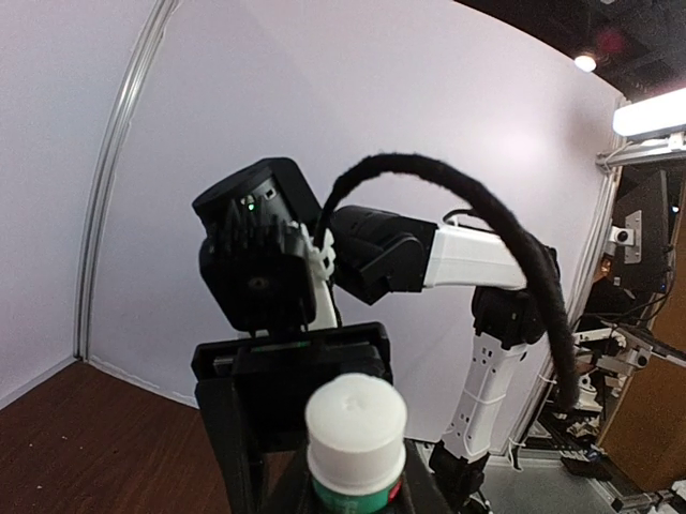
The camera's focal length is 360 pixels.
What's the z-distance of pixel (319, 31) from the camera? 60.8cm
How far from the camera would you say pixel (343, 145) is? 64.0cm
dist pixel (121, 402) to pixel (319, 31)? 80.3cm
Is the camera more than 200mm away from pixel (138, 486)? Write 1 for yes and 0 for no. 1
